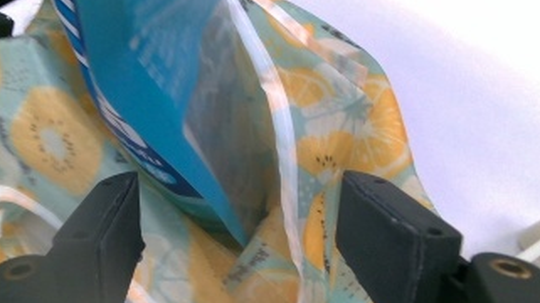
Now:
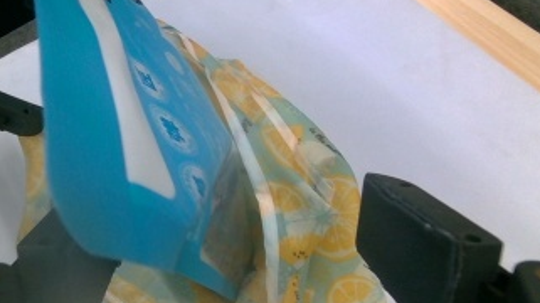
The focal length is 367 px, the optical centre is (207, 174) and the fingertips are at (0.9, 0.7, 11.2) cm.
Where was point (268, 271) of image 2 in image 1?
[283, 184]
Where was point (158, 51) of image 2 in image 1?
out of view
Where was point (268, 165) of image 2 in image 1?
[276, 48]
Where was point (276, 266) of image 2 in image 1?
[294, 176]
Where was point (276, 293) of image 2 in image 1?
[296, 216]
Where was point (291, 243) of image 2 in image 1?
[313, 144]
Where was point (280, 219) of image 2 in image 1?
[296, 114]
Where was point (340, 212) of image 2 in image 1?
[373, 116]
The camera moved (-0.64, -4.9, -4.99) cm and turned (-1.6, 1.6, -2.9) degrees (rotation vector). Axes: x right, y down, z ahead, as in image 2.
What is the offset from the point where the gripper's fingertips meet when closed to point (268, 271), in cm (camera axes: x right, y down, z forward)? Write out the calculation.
Match in image 1: (283, 184)
Lens distortion: small
With the camera's turn undone = (283, 184) rotated by (1.6, -1.6, 2.9) degrees = (272, 177)
Disparity in y = 177 - 271 = -94 px
Pixels from centre = 177 - 174 = 3 px
Depth = (focal length * move down - pixels from centre * move ahead) / disparity = (367 * (-4.9) - 3 * (-4.99)) / (-94) = (-1798.3 - (-14.97)) / (-94) = -1783.33 / (-94) = 19.0 cm
Right of the camera = (x - centre x) * depth / focal length = (268 - 207) * 19.0 / 367 = 3.2 cm
Down from the camera = (y - centre y) * depth / focal length = (271 - 174) * 19.0 / 367 = 5.0 cm
From the fingertips = (right, down, depth) - fingertips = (3.2, 5.0, 19.0) - (0.9, 0.7, 11.2) = (2.3, 4.3, 7.8) cm
Would closing now pinch that exact spot? no
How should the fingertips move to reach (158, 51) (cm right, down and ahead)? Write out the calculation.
Match in image 1: out of view, so can't triangulate
Depth ≈ 15.0 cm
Right of the camera = (x - centre x) * depth / focal length = (158 - 207) * 15.0 / 367 = -2.0 cm
Down from the camera = (y - centre y) * depth / focal length = (51 - 174) * 15.0 / 367 = -5.0 cm
From the fingertips = (right, down, depth) - fingertips = (-2.0, -5.0, 15.0) - (0.9, 0.7, 11.2) = (-2.9, -5.7, 3.8) cm
Would closing now pinch that exact spot? no
